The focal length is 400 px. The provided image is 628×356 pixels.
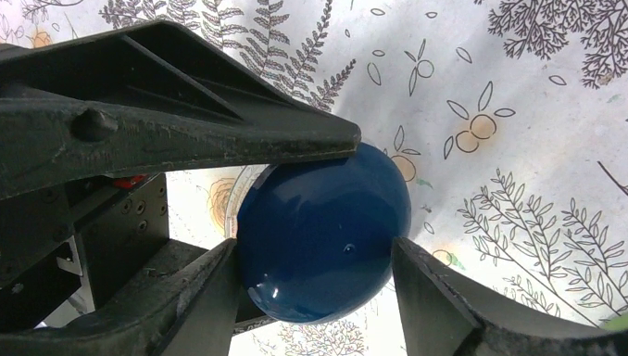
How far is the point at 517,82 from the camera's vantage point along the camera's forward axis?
0.143 meters

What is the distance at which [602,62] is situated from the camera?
131mm

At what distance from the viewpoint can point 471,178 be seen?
0.159m

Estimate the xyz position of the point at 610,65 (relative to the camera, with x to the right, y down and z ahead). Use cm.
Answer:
(9.7, -3.7, 13.0)

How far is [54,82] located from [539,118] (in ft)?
0.501

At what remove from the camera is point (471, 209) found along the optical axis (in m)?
0.162

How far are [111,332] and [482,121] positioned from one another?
139 mm

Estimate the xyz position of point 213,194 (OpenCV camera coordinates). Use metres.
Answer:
(-0.057, 0.009, 0.227)

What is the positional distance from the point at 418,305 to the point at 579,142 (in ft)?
0.283

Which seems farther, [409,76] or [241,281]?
[409,76]

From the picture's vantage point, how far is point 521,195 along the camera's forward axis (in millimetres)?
152

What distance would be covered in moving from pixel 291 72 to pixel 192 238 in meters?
0.122

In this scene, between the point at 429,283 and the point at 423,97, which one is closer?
the point at 429,283

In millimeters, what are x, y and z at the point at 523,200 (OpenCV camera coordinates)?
(81, 9, 152)

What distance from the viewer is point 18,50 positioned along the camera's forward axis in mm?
96

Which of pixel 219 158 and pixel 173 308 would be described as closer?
pixel 173 308

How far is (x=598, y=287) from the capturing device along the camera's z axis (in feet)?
0.480

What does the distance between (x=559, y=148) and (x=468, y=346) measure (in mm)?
102

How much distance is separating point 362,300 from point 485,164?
0.071 metres

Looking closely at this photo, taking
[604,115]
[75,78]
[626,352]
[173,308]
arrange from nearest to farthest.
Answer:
[626,352] < [173,308] < [75,78] < [604,115]

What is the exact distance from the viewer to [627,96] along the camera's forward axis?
130mm

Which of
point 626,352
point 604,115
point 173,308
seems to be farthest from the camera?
point 604,115

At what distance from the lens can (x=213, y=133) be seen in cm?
10.8
